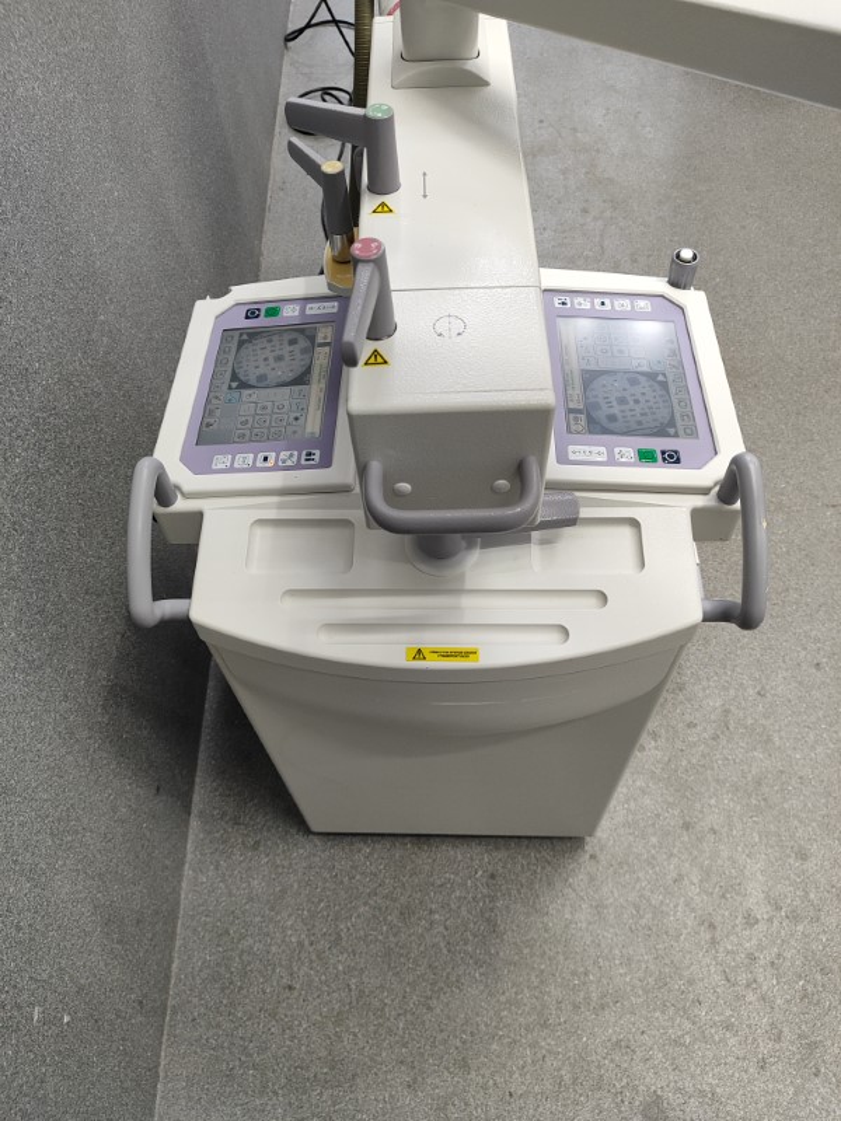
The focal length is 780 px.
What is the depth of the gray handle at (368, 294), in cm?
73.1
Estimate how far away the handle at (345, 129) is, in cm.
92.2
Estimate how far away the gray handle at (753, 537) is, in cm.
86.3
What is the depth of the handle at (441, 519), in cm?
76.9
